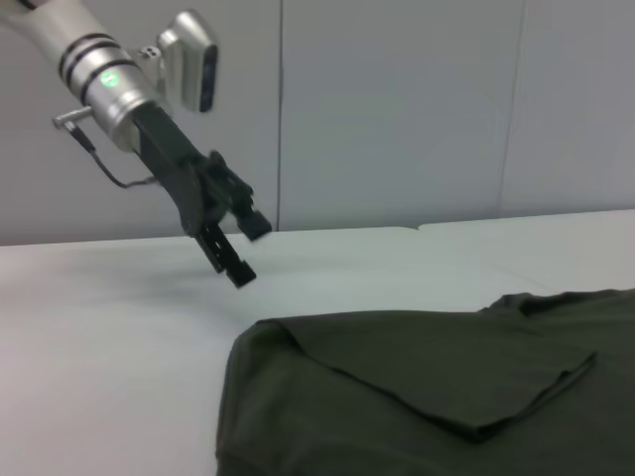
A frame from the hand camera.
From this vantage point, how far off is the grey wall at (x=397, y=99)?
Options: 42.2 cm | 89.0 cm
89.0 cm
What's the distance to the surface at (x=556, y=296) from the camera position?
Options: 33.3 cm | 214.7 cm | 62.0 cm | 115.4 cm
62.0 cm
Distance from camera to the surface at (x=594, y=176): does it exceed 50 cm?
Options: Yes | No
Yes
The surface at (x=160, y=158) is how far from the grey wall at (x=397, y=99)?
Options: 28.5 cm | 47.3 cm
47.3 cm
